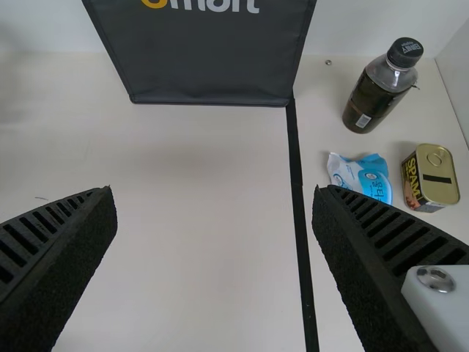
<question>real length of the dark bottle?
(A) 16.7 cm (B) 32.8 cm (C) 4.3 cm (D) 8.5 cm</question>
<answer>(A)</answer>
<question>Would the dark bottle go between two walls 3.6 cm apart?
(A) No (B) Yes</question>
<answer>(A)</answer>
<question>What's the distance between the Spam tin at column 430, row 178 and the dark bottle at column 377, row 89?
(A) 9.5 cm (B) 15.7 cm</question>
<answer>(B)</answer>
